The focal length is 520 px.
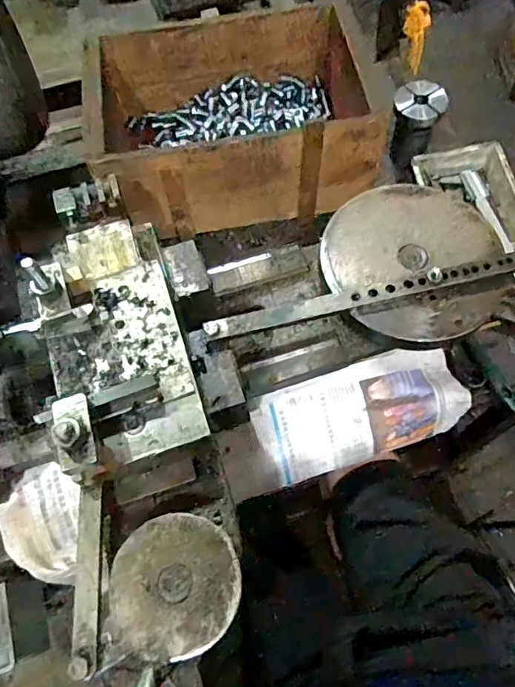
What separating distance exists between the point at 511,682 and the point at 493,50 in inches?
88.69

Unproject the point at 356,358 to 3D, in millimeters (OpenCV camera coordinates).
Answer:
(104, 15, 540)

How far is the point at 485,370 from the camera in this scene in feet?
2.025

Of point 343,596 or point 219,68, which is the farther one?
point 219,68

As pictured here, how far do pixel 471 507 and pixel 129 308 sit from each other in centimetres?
110.7

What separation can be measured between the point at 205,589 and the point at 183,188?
1.486ft

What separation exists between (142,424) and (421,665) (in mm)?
348

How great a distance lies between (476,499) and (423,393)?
813 mm

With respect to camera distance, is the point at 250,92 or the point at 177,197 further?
the point at 250,92

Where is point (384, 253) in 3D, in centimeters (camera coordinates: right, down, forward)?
(13.2, -9.4, 53.7)

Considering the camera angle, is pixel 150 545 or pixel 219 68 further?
pixel 219 68

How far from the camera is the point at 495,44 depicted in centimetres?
203.5

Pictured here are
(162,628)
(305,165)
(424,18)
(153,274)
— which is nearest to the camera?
(162,628)

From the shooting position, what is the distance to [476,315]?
1.673ft

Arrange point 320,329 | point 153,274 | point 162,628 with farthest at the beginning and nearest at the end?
point 320,329 → point 153,274 → point 162,628

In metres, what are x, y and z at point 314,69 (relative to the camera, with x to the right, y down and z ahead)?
(0.085, -0.406, 0.773)

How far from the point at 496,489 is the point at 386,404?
84.0cm

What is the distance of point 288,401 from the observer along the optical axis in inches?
23.13

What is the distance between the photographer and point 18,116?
0.592m

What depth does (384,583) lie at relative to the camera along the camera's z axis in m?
0.566

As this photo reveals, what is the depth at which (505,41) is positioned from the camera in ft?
6.323

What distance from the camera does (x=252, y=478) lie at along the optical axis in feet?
1.900

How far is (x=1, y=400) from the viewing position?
0.529 metres
